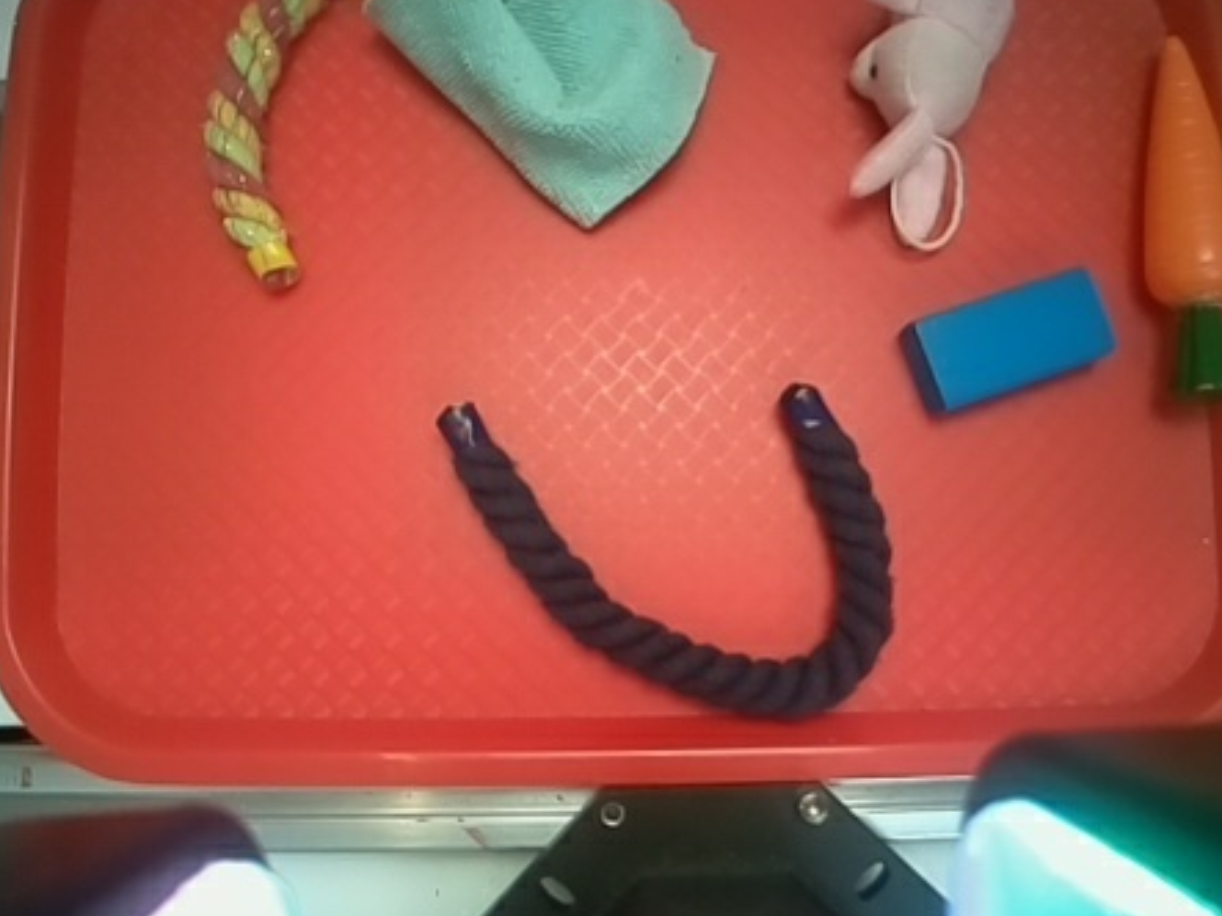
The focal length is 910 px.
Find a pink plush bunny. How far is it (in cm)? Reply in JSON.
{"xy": [930, 53], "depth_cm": 27.2}
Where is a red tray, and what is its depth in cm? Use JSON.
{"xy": [627, 674], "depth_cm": 28.4}
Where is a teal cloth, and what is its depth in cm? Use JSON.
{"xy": [550, 62], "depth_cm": 27.6}
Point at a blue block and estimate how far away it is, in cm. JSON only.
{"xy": [1008, 337], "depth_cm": 28.3}
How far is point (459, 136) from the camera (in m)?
0.294
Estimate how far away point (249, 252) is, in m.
0.280
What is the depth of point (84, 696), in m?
0.278
